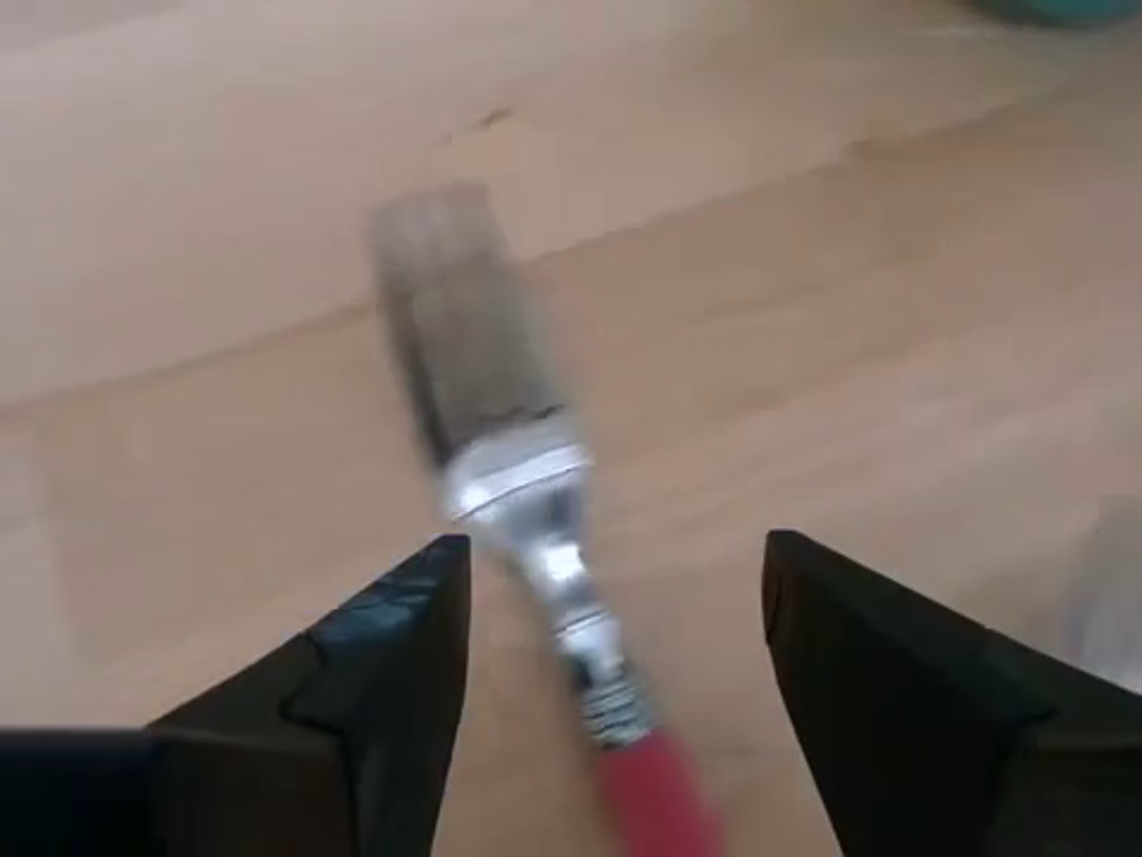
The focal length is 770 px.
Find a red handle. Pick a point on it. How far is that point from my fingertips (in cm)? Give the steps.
Where the fingertips would meet: at (605, 570), depth ~ 11.0 cm
Red handle: at (641, 805), depth ~ 11.8 cm
Ahead = object depth - fingertip depth = 11.8 - 11.0 = 0.8 cm
Right of the fingertips ~ 0.6 cm
Down from the fingertips ~ 3.8 cm
Total distance = sqrt(ahead**2 + right**2 + down**2) = sqrt(0.8**2 + 0.6**2 + 3.8**2) = 3.9 cm
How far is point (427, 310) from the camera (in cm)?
14.9
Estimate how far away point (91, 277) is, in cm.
14.7
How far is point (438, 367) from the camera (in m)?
0.144
